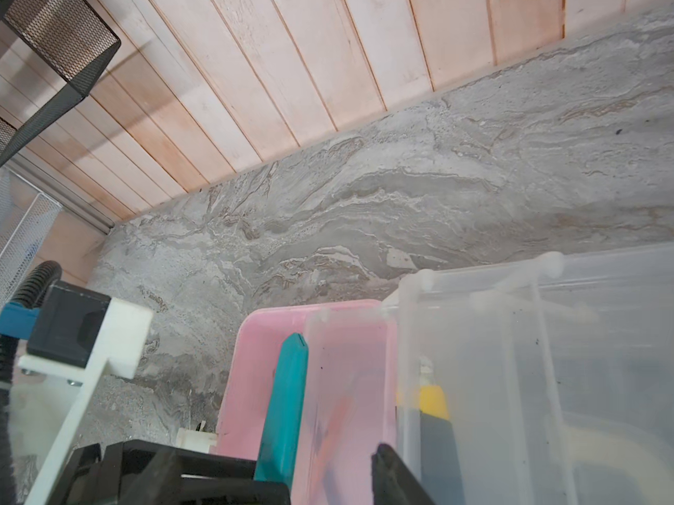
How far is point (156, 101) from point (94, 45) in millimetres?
111

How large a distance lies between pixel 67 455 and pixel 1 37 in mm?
658

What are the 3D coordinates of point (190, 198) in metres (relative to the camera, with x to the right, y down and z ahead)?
(-0.291, -0.100, 0.648)

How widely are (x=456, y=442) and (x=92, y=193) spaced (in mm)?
847

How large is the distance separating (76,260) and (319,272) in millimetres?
676

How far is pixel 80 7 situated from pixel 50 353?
509 mm

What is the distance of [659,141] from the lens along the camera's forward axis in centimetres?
34.1

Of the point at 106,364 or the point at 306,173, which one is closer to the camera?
the point at 106,364

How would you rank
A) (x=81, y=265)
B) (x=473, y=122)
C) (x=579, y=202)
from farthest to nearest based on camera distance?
(x=81, y=265)
(x=473, y=122)
(x=579, y=202)

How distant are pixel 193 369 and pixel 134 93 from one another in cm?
43.0

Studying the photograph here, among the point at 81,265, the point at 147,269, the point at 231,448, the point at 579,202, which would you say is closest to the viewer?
the point at 231,448

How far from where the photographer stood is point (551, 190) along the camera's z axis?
35.6 cm

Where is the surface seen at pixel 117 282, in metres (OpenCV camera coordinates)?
(-0.439, 0.055, 0.625)

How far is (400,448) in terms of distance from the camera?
0.560ft

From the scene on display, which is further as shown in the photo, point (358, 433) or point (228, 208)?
point (228, 208)

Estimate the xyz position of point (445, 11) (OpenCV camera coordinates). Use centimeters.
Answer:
(11.8, -25.9, 44.7)

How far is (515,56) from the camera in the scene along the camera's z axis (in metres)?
0.47

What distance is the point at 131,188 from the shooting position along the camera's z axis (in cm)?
70.2

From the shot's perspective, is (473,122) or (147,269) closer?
(473,122)

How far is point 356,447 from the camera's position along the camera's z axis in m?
0.30

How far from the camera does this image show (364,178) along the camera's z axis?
1.525ft

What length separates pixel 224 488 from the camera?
0.14 metres

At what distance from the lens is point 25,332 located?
0.12m
